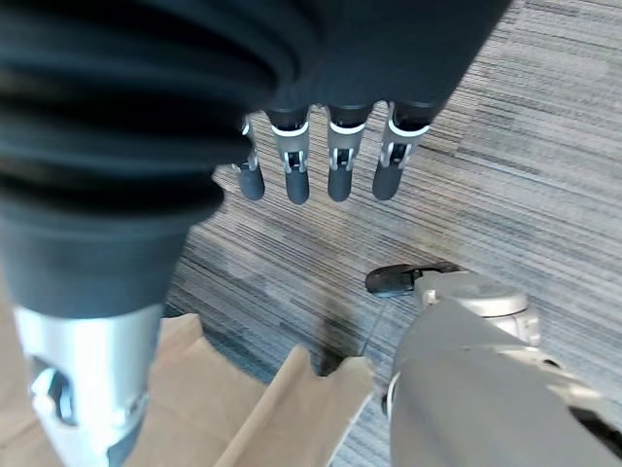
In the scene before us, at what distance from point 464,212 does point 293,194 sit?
0.501 meters

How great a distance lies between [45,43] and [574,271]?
27.90 inches

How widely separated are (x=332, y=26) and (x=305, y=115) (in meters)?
0.071

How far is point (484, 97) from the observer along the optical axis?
1.792ft

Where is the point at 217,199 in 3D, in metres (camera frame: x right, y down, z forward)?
(-0.018, -0.011, 0.069)

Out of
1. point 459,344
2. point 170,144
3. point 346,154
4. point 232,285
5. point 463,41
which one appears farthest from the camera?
point 232,285

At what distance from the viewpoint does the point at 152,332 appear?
7.6 cm

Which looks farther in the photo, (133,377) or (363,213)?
(363,213)

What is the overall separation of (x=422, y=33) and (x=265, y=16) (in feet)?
0.117

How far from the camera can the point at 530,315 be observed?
316mm

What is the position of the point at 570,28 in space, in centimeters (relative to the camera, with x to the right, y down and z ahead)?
(44.7, -35.9, 49.0)

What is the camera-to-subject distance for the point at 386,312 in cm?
64.0

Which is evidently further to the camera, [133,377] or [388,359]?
[388,359]

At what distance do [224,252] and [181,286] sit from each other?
16.8cm

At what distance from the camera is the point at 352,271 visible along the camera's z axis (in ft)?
2.170

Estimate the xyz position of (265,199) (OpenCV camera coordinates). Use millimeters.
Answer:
(-72, -115, 725)

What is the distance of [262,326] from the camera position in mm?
744

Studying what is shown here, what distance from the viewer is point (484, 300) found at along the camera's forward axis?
322 mm

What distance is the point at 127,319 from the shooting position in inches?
2.62

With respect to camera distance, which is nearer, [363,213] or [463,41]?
[463,41]

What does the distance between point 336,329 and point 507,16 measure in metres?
0.660

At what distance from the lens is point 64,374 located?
6.5cm

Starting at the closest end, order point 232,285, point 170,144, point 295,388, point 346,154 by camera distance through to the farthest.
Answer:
1. point 170,144
2. point 346,154
3. point 295,388
4. point 232,285
